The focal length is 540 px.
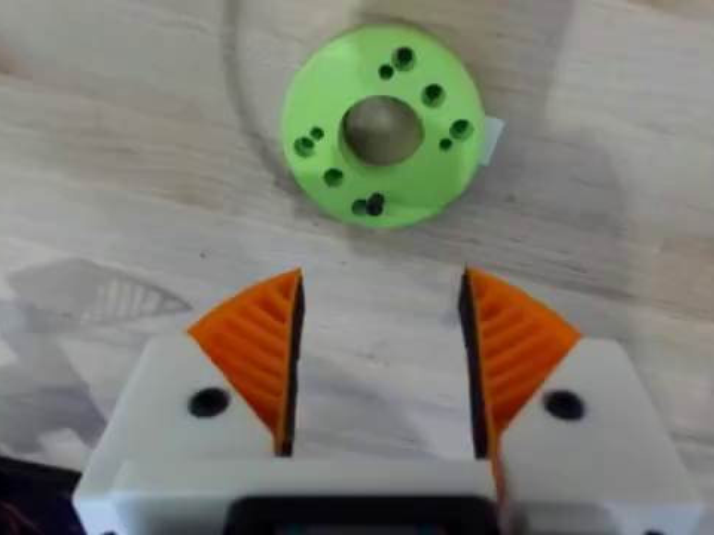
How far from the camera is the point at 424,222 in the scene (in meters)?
0.28

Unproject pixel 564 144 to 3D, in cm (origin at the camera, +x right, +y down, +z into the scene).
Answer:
(9.7, -5.7, 25.0)

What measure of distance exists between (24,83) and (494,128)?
0.731ft

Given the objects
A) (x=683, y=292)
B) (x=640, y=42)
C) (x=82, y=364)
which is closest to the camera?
(x=640, y=42)

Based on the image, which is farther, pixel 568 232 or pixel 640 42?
pixel 568 232

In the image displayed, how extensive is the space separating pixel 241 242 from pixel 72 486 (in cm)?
25.6

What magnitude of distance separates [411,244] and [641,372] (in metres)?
0.16

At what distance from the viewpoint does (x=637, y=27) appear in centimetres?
22.2

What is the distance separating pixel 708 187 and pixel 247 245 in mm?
231

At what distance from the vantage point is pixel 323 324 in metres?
0.32

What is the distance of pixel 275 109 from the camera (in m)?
0.26

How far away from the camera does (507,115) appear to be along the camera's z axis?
0.805ft

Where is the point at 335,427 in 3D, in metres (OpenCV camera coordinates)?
(-0.014, 0.106, 0.361)

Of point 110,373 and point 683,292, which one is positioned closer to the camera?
point 683,292

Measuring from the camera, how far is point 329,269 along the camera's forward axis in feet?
0.98

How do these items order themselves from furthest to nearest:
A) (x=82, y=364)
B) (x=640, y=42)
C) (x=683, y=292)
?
(x=82, y=364) > (x=683, y=292) > (x=640, y=42)

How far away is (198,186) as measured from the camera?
0.28 metres

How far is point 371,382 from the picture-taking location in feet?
1.11

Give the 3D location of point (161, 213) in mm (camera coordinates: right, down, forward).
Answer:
(-103, -29, 290)

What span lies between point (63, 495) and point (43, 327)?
154mm

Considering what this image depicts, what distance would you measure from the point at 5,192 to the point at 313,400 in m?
0.21

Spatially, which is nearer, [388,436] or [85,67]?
[85,67]

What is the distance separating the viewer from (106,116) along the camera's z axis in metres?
0.27
